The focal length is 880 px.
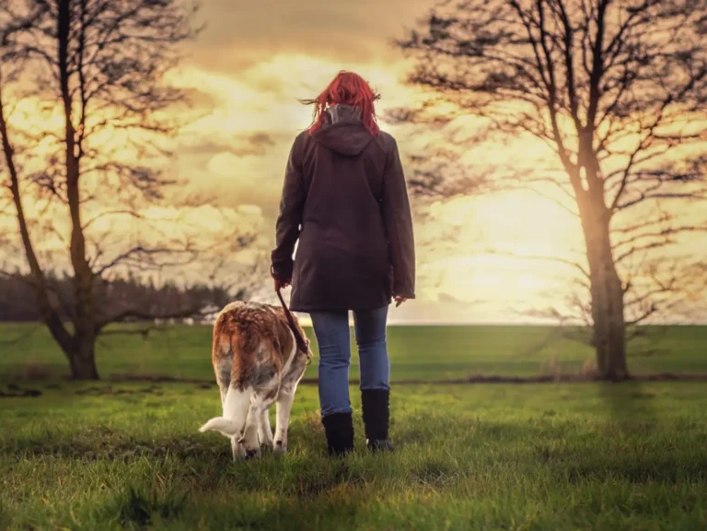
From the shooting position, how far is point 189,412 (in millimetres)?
11547

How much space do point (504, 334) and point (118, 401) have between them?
94.4 feet

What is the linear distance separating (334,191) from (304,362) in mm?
1375

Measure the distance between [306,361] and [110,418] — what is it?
16.5ft

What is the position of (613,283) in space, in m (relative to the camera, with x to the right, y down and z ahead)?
(5.43, 0.38, 18.56)

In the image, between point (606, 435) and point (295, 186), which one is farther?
point (606, 435)

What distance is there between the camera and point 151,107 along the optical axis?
19155 mm

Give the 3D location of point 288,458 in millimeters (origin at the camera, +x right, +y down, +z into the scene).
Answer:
(-435, 1292, 5915)

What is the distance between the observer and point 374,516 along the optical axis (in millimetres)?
4276

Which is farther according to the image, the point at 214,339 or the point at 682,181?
the point at 682,181

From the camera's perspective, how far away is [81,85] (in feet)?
62.5

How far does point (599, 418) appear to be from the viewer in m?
10.7

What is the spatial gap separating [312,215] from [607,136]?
13.8 meters

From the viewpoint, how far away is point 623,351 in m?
19.3

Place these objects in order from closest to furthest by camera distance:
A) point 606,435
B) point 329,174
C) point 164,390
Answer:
point 329,174
point 606,435
point 164,390

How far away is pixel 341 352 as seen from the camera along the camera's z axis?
21.0 ft

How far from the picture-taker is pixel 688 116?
18525 millimetres

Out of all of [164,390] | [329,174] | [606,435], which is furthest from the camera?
[164,390]

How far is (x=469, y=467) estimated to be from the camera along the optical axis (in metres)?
5.84

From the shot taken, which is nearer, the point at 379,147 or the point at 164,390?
the point at 379,147

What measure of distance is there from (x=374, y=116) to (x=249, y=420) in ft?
7.64

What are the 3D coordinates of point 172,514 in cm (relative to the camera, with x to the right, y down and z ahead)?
(-90, 124, 437)

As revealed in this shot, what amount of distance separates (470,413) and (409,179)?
7.99 meters
